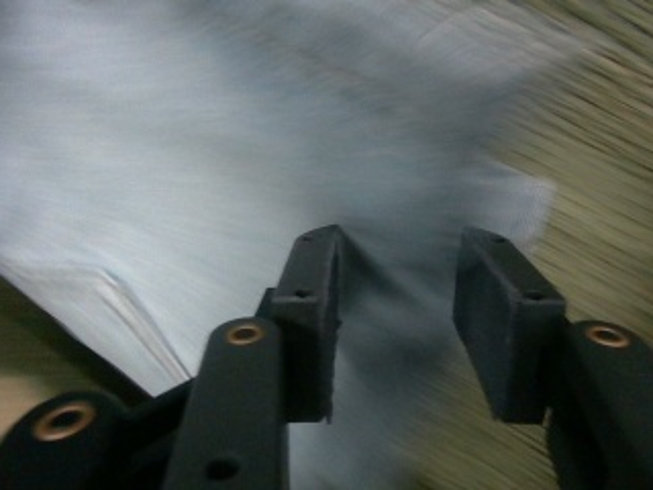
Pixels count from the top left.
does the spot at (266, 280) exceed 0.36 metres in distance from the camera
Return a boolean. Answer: false
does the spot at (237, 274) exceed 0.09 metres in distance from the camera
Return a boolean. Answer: true
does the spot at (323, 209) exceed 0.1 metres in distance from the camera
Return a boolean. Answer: true
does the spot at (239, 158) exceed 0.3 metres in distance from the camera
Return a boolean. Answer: false
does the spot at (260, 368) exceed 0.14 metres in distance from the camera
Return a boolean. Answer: false
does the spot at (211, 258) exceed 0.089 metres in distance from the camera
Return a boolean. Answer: true
